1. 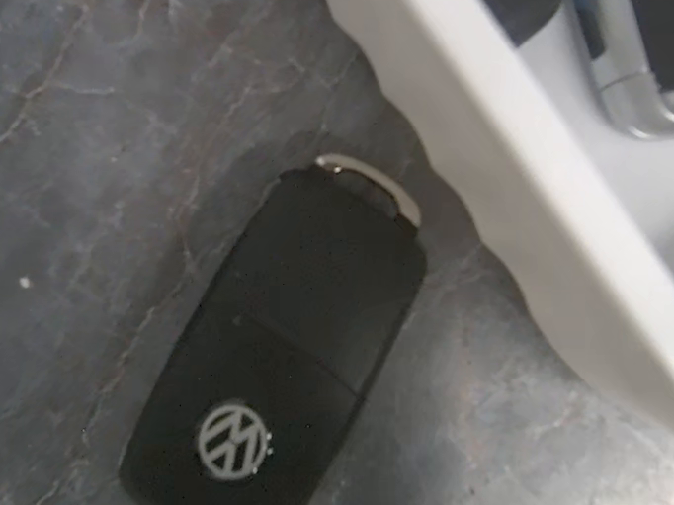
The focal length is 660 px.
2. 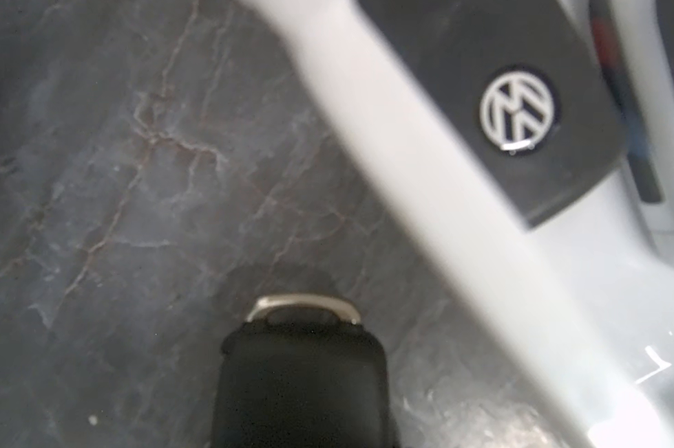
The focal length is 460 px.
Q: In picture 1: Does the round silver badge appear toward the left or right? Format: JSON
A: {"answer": "left"}
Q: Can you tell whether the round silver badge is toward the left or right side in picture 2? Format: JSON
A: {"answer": "right"}
